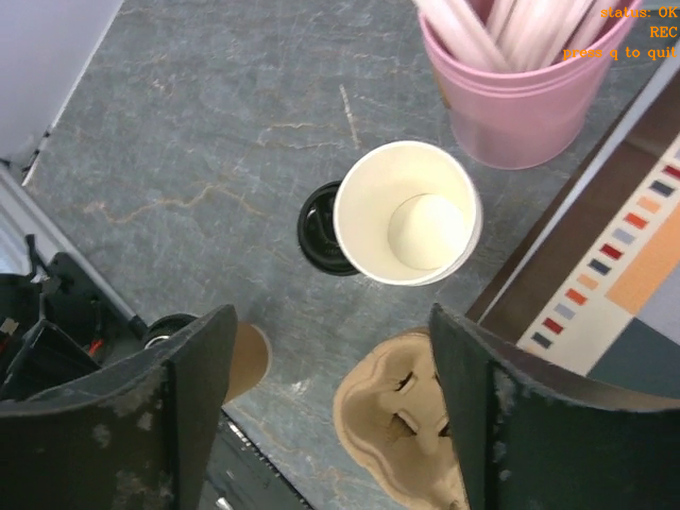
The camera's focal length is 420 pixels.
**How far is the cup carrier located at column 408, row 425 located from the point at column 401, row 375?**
The straight-line distance between the cup carrier located at column 408, row 425 and the point at column 401, row 375 is 0.043 m.

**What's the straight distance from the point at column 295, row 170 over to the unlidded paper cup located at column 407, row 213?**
The real-world distance between the point at column 295, row 170 and the unlidded paper cup located at column 407, row 213 is approximately 0.136 m.

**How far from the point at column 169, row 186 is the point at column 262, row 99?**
The point at column 169, row 186 lies at a distance from the point at column 262, row 99 of about 0.148 m.

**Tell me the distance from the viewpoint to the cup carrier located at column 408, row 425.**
Looking through the camera, the cup carrier located at column 408, row 425 is about 0.322 m away.

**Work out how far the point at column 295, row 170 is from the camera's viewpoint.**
The point at column 295, row 170 has a depth from the camera of 0.418 m.

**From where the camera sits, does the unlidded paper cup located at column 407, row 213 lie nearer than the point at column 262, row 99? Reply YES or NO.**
YES

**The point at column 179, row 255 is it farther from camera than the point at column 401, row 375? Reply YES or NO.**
YES

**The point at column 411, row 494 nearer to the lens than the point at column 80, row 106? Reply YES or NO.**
YES

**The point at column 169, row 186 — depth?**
Relative to the camera, the point at column 169, row 186 sits at a depth of 0.476 m.

